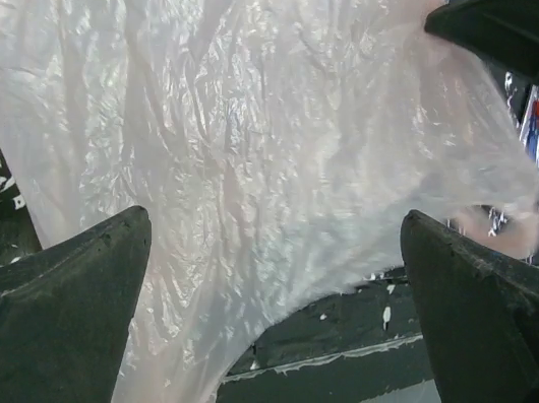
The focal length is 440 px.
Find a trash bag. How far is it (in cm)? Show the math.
Location: (227, 90)
Opposite edges: (17, 182), (452, 45)
Size in the image = sqrt((452 - 17)**2 + (182 - 45)**2) = 456 px
True size ~ 28.7 cm
Depth = focal length * true size / size in the image = 440 * 28.7 / 456 = 27.7 cm
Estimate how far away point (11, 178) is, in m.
0.288
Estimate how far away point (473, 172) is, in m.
0.306
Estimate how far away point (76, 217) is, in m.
0.254
